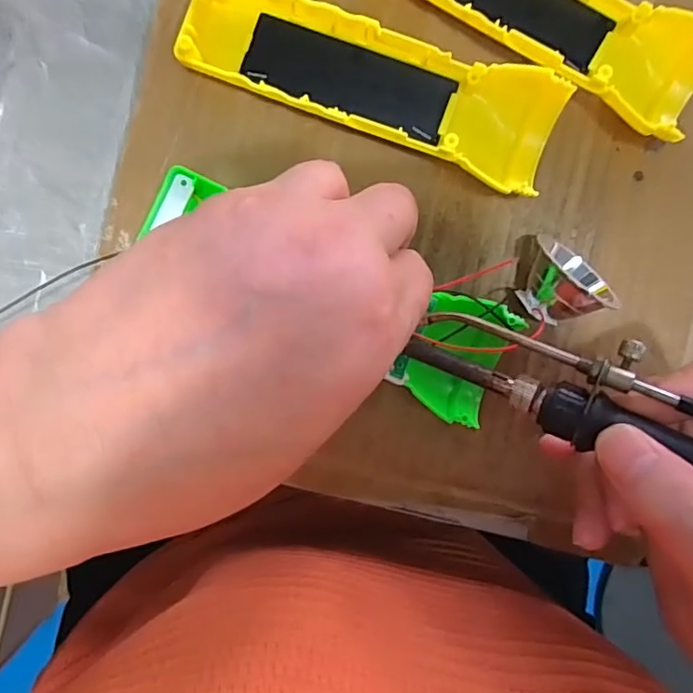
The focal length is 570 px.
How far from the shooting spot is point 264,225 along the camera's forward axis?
0.147 meters

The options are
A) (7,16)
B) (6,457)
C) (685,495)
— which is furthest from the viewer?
(7,16)

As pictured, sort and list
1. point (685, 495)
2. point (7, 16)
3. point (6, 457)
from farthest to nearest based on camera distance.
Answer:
point (7, 16) > point (685, 495) > point (6, 457)

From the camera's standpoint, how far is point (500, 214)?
0.259 metres

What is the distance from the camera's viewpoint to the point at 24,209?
0.256 m

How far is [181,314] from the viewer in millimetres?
138

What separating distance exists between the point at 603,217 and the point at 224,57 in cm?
18.7

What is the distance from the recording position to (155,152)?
0.251 m

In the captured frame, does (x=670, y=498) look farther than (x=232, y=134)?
No

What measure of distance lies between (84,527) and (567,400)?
150 mm

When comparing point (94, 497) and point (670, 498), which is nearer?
point (94, 497)

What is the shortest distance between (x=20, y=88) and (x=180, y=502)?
8.53 inches

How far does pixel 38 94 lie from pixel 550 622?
32.6cm

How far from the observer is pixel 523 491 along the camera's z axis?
271 millimetres

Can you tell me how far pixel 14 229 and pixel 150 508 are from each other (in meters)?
0.181

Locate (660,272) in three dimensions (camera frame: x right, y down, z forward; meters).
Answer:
(0.148, -0.035, 0.264)

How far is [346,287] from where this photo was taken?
0.142 m

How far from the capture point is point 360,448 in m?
0.263

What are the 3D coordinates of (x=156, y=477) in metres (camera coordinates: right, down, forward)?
(-0.044, 0.030, 0.136)

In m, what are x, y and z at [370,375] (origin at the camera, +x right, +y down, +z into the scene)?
(0.006, 0.007, 0.152)

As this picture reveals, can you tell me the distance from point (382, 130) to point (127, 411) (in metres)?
0.161

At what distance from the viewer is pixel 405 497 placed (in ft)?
0.890

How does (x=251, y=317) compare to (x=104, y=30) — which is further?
(x=104, y=30)
